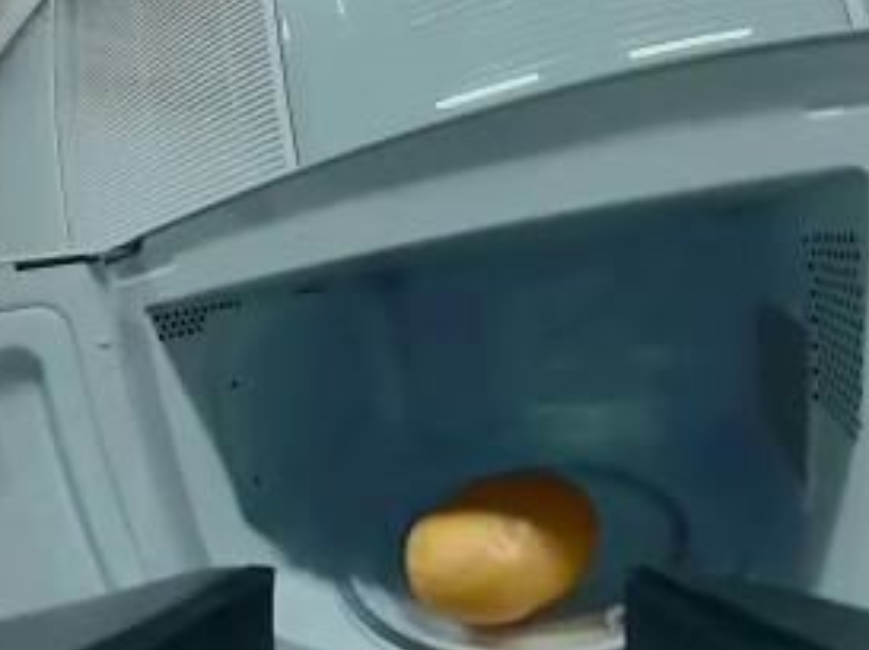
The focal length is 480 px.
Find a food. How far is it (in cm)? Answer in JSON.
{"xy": [501, 549], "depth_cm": 18.4}
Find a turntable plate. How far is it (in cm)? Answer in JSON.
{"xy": [542, 642], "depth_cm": 18.6}
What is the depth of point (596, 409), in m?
0.40
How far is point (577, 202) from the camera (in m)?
0.12
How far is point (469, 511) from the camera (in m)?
0.20
